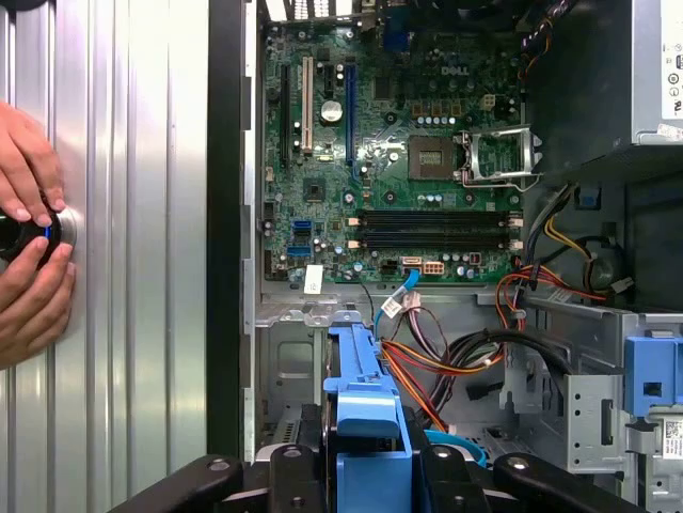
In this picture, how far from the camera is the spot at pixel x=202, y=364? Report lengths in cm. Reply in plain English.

Roughly 42 cm from the viewpoint.

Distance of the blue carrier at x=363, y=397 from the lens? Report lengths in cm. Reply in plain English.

It's 12 cm away.

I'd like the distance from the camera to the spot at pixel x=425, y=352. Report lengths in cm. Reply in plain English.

Close to 40 cm.

